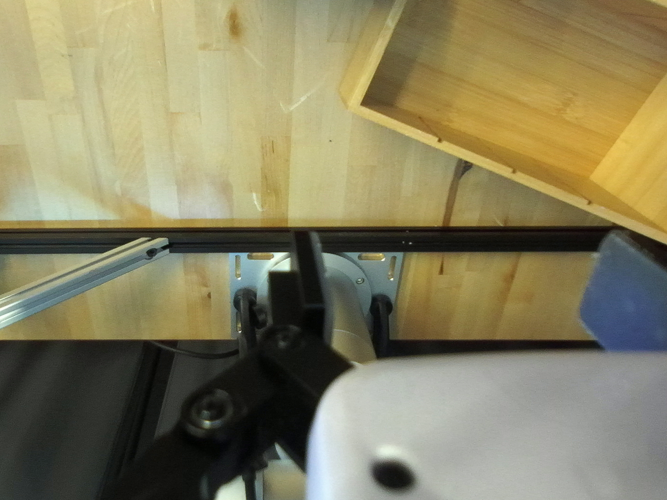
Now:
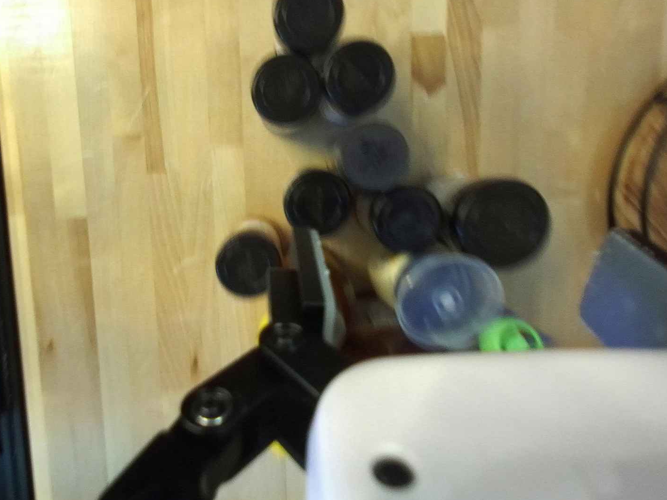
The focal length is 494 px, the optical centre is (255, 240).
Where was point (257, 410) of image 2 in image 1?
on the gripper
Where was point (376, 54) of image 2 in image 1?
out of view
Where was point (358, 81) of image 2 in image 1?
out of view
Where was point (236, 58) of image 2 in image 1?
out of view
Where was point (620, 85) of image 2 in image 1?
out of view
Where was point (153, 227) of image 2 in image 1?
out of view
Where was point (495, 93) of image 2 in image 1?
out of view
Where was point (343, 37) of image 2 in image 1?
out of view
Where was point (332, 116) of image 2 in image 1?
out of view
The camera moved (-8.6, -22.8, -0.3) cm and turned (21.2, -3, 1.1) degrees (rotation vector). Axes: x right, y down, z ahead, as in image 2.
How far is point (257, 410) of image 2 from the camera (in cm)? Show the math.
Same point in image 1: it moves with the camera, so can't triangulate
Depth ≈ 10.7 cm
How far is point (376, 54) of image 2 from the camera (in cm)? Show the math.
Same point in image 1: out of view, so can't triangulate
Depth ≈ 30.7 cm
